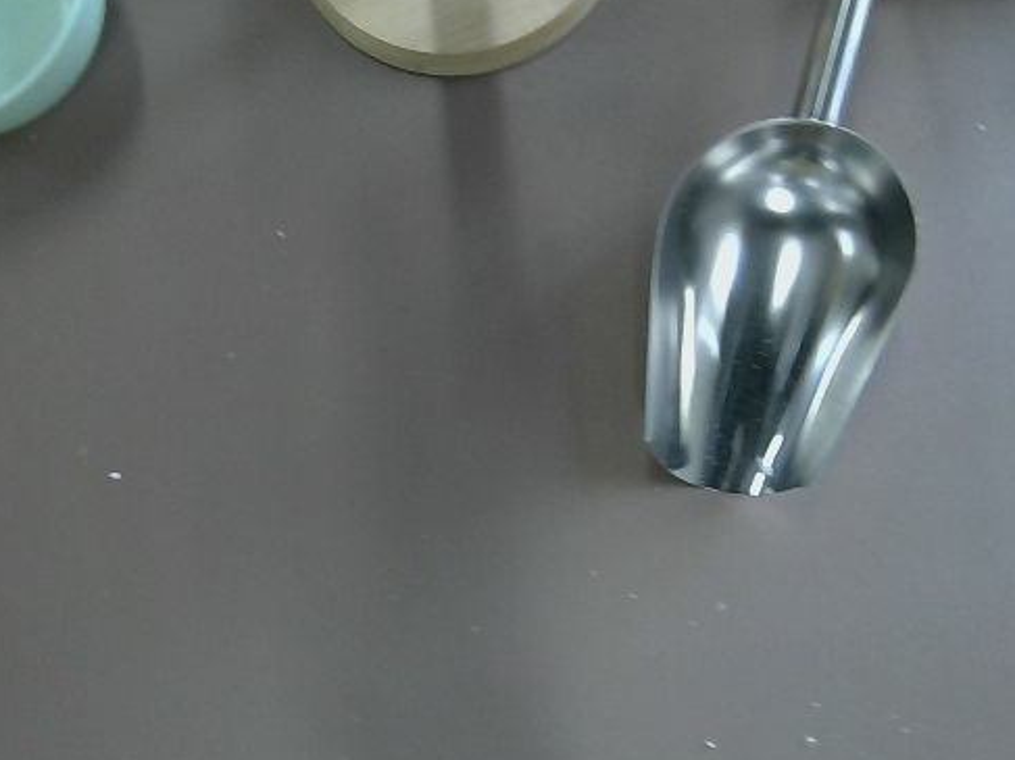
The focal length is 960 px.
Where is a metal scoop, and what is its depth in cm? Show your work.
Location: (786, 228)
Endpoints: (708, 153), (913, 228)
Size in the image = √((913 − 708)² + (228 − 153)²) = 218 px
Physical size ≈ 8.3 cm
Distance from the camera = focal length × physical size ÷ size in the image = 960 × 8.3 ÷ 218 = 36.6 cm
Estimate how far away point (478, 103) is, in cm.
41.9
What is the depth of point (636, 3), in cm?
41.9
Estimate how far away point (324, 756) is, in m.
0.398
